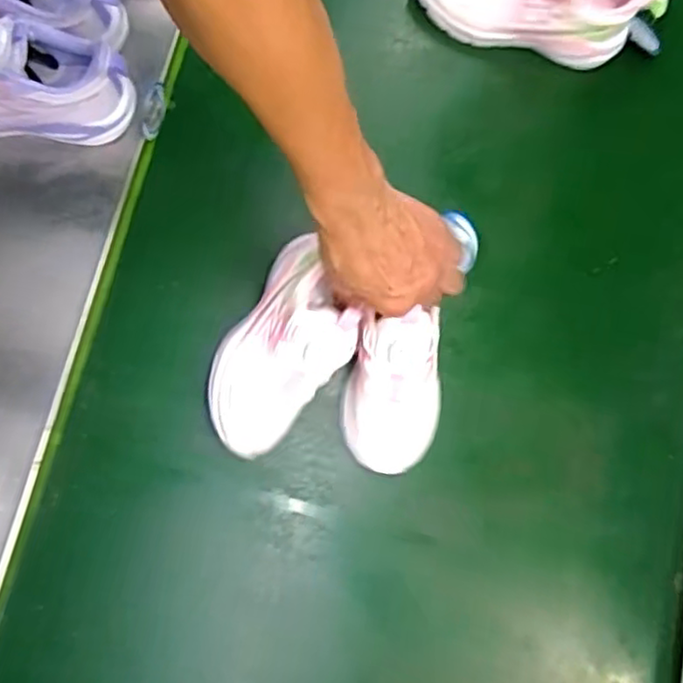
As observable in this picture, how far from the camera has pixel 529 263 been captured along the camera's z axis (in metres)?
0.664

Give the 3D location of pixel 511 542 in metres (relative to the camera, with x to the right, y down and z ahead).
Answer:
(0.150, 0.178, 0.638)

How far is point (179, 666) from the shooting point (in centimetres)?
58.9

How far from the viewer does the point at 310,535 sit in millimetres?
610

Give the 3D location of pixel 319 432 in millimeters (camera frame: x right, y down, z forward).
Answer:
(-21, 81, 620)

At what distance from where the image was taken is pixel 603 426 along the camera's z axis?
25.10 inches

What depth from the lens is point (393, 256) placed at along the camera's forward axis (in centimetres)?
46.9

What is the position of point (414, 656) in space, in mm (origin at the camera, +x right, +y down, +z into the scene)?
(62, 274, 629)

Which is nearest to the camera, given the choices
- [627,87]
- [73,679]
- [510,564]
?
[73,679]

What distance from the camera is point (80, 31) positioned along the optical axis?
1.797ft

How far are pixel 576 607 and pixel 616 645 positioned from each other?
0.044 metres

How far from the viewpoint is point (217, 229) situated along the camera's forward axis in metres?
0.643

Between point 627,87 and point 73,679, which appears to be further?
point 627,87

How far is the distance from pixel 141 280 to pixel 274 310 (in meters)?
0.152

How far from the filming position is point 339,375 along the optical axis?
63.0 centimetres

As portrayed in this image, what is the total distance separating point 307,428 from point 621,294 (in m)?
0.328

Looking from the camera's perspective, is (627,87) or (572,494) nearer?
(572,494)

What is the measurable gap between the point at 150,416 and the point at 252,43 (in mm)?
381

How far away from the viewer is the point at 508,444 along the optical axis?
25.14 inches

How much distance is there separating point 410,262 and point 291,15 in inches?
7.71

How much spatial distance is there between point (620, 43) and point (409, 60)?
205 millimetres

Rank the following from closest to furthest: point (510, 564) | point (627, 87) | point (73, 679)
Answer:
point (73, 679) → point (510, 564) → point (627, 87)
